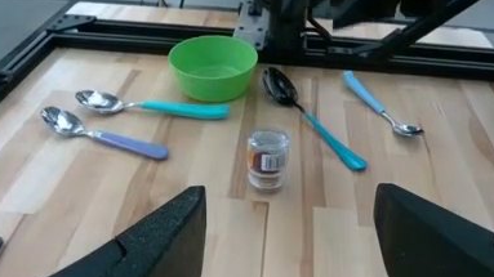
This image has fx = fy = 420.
Operator: What's the distance from the claw tips to the small jar at (x=268, y=139) (cm)? A rough figure will do.
Robot: It measures 30cm.
